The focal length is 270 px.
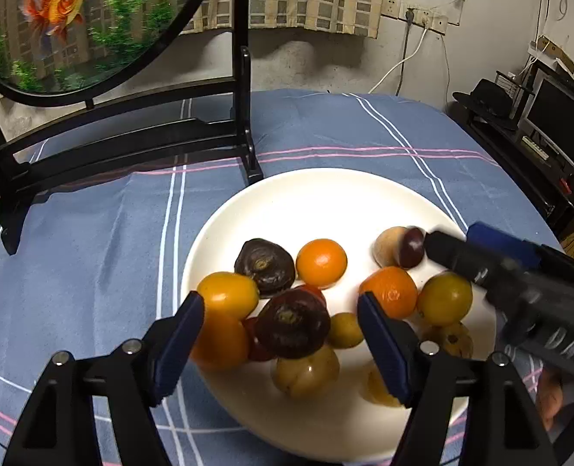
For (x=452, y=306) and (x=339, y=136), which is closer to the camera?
(x=452, y=306)

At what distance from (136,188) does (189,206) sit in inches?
3.00

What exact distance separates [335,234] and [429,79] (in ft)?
3.55

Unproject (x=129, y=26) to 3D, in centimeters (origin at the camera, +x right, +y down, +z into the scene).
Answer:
(-14.8, -19.4, 15.9)

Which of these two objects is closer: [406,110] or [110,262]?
[110,262]

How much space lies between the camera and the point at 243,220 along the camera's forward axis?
22.8 centimetres

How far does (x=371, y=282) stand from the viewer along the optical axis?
6.83 inches

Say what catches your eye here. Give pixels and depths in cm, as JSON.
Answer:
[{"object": "white plate", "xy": [323, 192], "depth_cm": 25.8}, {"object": "blue striped cloth", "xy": [85, 262], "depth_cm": 19.8}, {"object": "black stand", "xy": [115, 153], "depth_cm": 25.4}]

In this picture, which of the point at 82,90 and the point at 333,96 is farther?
the point at 333,96

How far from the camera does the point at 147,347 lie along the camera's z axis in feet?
0.24

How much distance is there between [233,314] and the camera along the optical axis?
156 millimetres

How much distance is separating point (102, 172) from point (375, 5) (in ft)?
2.75

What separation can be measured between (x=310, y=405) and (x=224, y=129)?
0.926 ft

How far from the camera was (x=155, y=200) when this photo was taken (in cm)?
26.5

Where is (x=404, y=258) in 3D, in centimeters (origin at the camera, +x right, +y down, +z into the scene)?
(8.3, 1.8, 17.5)

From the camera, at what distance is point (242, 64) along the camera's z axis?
0.22 meters

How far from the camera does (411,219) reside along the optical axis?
0.25 metres

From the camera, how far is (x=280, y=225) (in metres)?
0.24
